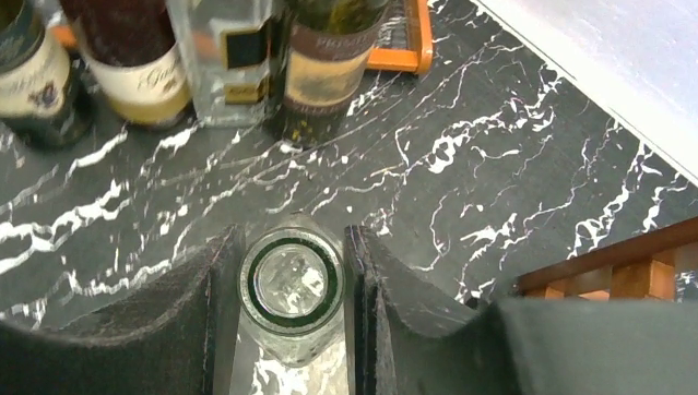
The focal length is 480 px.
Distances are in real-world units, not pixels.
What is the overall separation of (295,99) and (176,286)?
28.3 cm

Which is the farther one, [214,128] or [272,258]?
[214,128]

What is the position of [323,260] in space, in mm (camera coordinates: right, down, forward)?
(-8, 18, 139)

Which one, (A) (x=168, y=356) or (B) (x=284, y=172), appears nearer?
(A) (x=168, y=356)

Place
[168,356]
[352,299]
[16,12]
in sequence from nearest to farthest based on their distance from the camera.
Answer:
[168,356] < [352,299] < [16,12]

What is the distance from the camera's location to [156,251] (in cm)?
38.8

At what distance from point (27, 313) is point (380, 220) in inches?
11.71

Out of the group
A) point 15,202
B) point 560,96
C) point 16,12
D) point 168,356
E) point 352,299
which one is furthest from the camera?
point 560,96

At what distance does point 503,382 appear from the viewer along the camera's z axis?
0.129 ft

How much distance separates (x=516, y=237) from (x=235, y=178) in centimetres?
26.6

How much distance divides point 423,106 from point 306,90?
17.7 centimetres

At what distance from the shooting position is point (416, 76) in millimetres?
494

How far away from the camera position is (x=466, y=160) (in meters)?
0.472

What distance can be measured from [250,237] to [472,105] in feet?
0.867

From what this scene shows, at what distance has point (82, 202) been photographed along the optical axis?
390 mm

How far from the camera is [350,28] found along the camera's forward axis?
0.283 metres

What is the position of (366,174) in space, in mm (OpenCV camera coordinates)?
(16, -22, 447)

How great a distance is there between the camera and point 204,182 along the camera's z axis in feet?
1.363

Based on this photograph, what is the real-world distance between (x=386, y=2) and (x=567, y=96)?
0.319m

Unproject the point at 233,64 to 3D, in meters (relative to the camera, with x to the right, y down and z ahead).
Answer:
(-0.086, -0.098, 0.342)

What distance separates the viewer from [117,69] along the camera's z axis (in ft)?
1.063

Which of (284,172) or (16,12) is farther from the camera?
(284,172)

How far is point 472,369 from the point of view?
0.045 m
